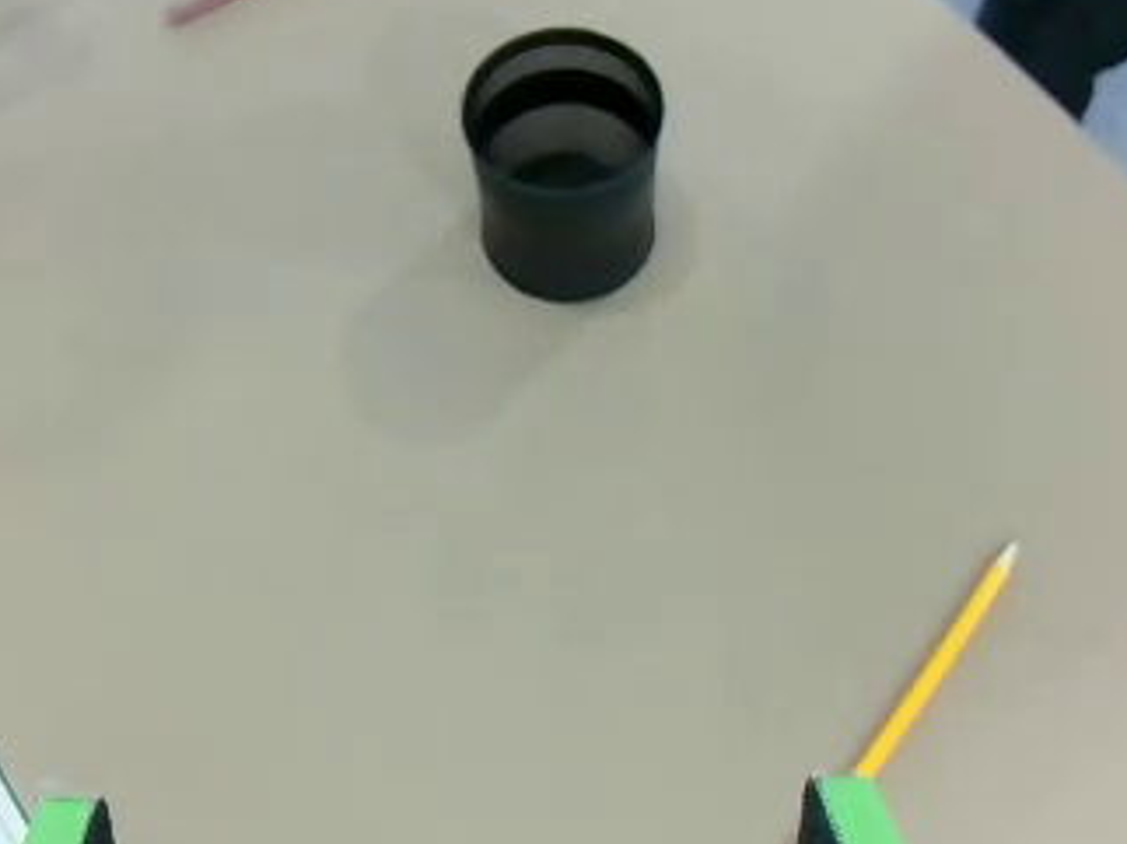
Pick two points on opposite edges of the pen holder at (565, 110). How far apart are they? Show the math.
Physical size ≈ 12.0 cm
Edges: (563, 29), (563, 299)
Apparent size = 299 − 29 = 270 px
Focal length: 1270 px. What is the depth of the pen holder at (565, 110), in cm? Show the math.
Depth = focal length × physical size / apparent size = 1270 × 12.0 / 270 = 56.4 cm
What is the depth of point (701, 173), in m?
0.596
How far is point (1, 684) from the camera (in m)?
0.552
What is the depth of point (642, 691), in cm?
52.0
